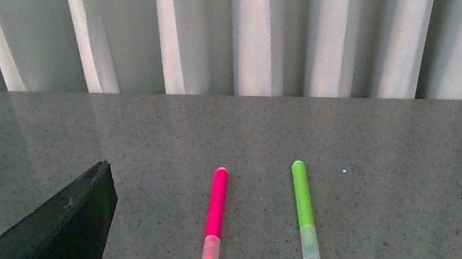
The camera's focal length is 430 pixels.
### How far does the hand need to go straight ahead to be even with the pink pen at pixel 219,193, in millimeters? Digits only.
257

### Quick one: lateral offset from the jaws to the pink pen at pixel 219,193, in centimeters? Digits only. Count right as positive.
-3.8

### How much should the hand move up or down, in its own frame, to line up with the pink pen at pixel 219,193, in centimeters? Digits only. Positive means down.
26.2

